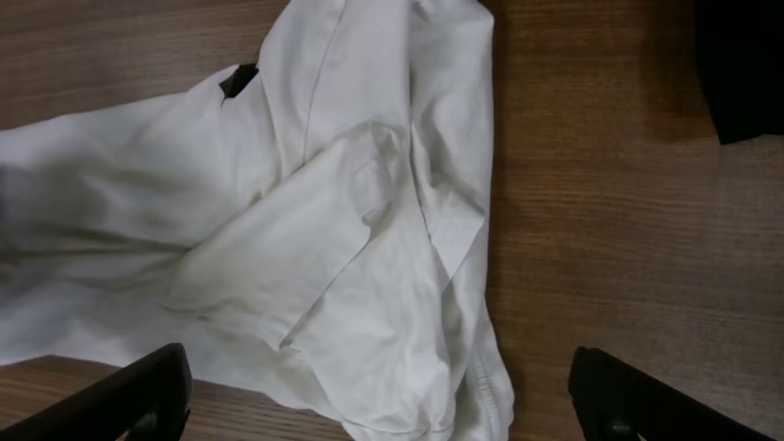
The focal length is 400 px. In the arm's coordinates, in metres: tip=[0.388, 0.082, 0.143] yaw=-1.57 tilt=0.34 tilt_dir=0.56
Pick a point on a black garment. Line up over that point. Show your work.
Black garment: at (739, 23)
Going straight down, the gripper lands at: (432, 252)
Offset right in the image ≈ 0.132 m
Offset up in the image ≈ 0.109 m
Image right, in the arm's axes = (cos(yaw), sin(yaw)) = (cos(-1.57), sin(-1.57)) = (0.001, -1.000)
Image up, in the arm's axes = (-sin(yaw), cos(yaw)) = (1.000, 0.001)
Move = offset right * image right + offset up * image up = 0.132 * (0.001, -1.000) + 0.109 * (1.000, 0.001) = (0.109, -0.132) m
Goal = tip + move = (0.388, 0.082) + (0.109, -0.132) = (0.497, -0.050) m
Length of the move = sqrt(0.109^2 + (-0.132)^2) = 0.171 m
Already lined up (within 0.02 m)? 0.171 >= 0.02, so no
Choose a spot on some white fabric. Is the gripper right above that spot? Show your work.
White fabric: at (251, 226)
Going straight down, the gripper lands at: (432, 252)
Offset right in the image ≈ -0.115 m
Offset up in the image ≈ 0.008 m
Image right, in the arm's axes = (cos(yaw), sin(yaw)) = (cos(-1.57), sin(-1.57)) = (0.001, -1.000)
Image up, in the arm's axes = (-sin(yaw), cos(yaw)) = (1.000, 0.001)
Move = offset right * image right + offset up * image up = -0.115 * (0.001, -1.000) + 0.008 * (1.000, 0.001) = (0.008, 0.115) m
Goal = tip + move = (0.388, 0.082) + (0.008, 0.115) = (0.396, 0.197) m
Length of the move = sqrt(0.008^2 + 0.115^2) = 0.115 m
Lined up (within 0.02 m)? 0.115 >= 0.02, so no
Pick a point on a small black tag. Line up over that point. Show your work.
Small black tag: at (233, 85)
Going straight down, the gripper lands at: (432, 252)
Offset right in the image ≈ -0.122 m
Offset up in the image ≈ 0.094 m
Image right, in the arm's axes = (cos(yaw), sin(yaw)) = (cos(-1.57), sin(-1.57)) = (0.001, -1.000)
Image up, in the arm's axes = (-sin(yaw), cos(yaw)) = (1.000, 0.001)
Move = offset right * image right + offset up * image up = -0.122 * (0.001, -1.000) + 0.094 * (1.000, 0.001) = (0.094, 0.122) m
Goal = tip + move = (0.388, 0.082) + (0.094, 0.122) = (0.482, 0.204) m
Length of the move = sqrt(0.094^2 + 0.122^2) = 0.154 m
Already lined up (within 0.02 m)? 0.154 >= 0.02, so no
